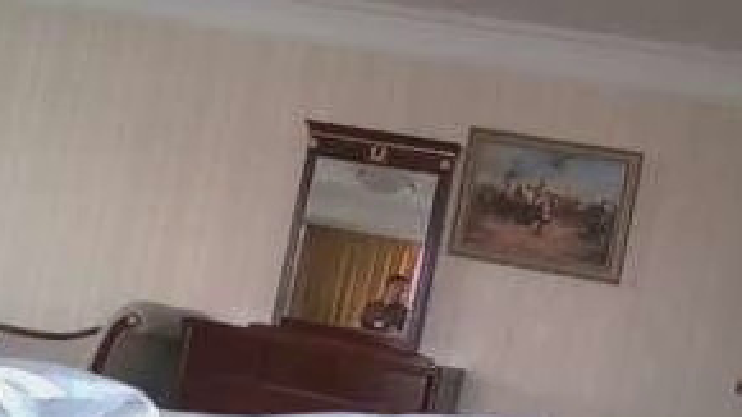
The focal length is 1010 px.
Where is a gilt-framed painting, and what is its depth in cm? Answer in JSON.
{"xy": [543, 205], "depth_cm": 457.1}
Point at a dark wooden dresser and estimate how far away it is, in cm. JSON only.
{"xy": [246, 372], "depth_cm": 424.9}
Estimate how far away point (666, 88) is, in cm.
452.0
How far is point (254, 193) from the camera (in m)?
4.785
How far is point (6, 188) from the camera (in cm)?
497.4
